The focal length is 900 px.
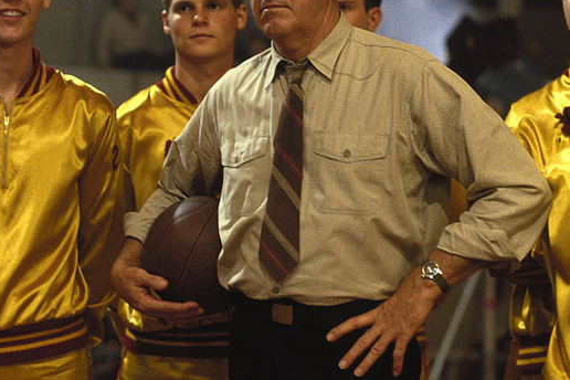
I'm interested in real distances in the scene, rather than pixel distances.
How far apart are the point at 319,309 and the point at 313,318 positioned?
0.07ft

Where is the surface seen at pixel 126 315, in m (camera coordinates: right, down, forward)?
(-0.43, 0.34, 2.45)

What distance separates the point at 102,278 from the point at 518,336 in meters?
1.07

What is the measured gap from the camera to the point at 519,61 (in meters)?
5.10

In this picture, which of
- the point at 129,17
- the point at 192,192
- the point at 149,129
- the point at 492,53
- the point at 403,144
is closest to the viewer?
the point at 403,144

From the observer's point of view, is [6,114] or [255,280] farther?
[6,114]

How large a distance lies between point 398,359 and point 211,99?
71 cm

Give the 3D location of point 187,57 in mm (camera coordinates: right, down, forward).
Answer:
(-275, -372, 2534)

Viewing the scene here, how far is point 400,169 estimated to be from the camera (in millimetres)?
1709

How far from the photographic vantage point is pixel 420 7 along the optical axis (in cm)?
782

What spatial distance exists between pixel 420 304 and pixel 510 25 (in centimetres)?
359

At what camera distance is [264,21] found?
1.74 metres

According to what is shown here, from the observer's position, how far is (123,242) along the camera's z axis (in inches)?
92.6

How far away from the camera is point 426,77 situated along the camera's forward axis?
170cm

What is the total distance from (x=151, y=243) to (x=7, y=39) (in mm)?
654

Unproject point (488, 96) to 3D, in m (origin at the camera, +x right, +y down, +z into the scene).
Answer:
(1.06, -0.49, 4.68)

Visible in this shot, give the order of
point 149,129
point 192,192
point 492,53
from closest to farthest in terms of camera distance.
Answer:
point 192,192 → point 149,129 → point 492,53

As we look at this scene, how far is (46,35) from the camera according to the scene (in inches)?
264

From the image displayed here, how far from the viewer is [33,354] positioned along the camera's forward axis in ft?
6.85

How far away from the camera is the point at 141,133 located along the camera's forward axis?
2512 millimetres

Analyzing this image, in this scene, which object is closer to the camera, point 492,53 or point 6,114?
point 6,114

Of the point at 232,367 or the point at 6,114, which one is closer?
the point at 232,367

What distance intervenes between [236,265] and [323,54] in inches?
17.6
